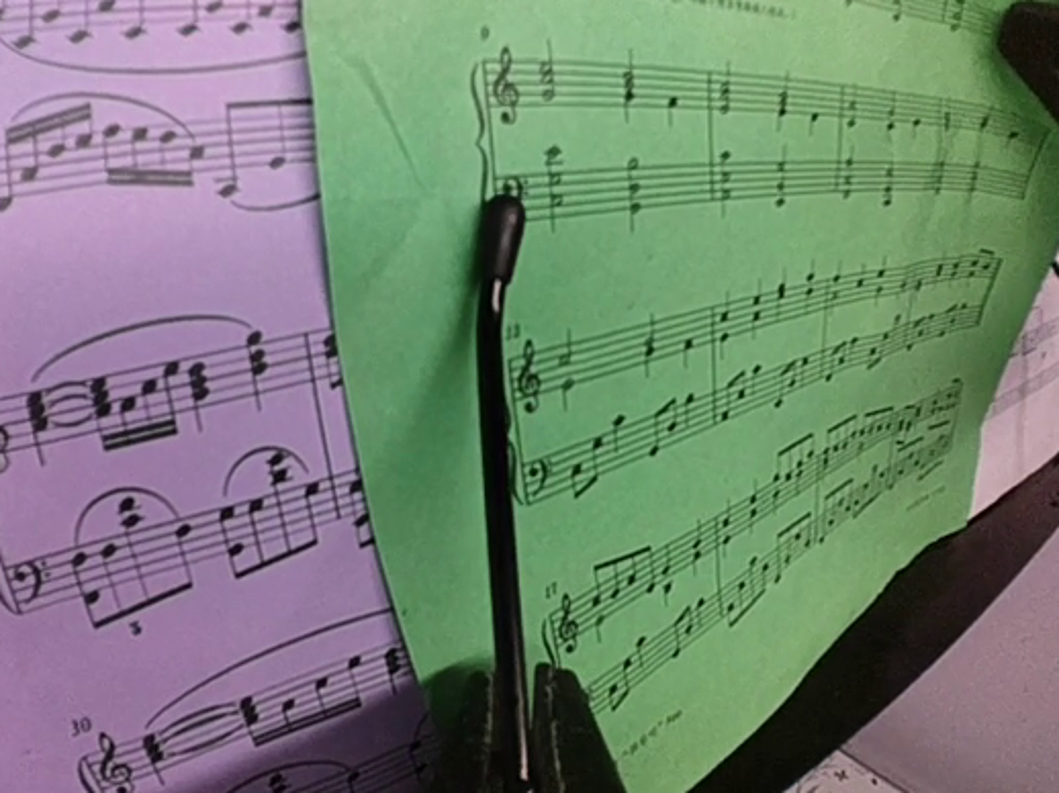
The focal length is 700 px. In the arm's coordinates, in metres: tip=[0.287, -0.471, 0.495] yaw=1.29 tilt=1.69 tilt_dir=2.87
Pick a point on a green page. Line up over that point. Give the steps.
Green page: pixel (755, 119)
Spot straight below the gripper: (521, 698)
Gap right in the image ≈ 0.037 m
Gap up in the image ≈ 0.053 m
Image right, in the arm's axes = (cos(yaw), sin(yaw)) = (cos(1.29), sin(1.29)) = (0.277, 0.961)
Image up, in the arm's axes = (-sin(yaw), cos(yaw)) = (-0.961, 0.277)
Move = gap right · image right + gap up · image up = 0.037 · (0.277, 0.961) + 0.053 · (-0.961, 0.277) = (-0.041, 0.050) m
Target = tip + move = (0.287, -0.471) + (-0.041, 0.050) = (0.246, -0.421) m
Length of the move = √((-0.041)² + 0.050²) = 0.065 m
Lined up before moving (within 0.02 m)? 0.065 ≥ 0.02, so no
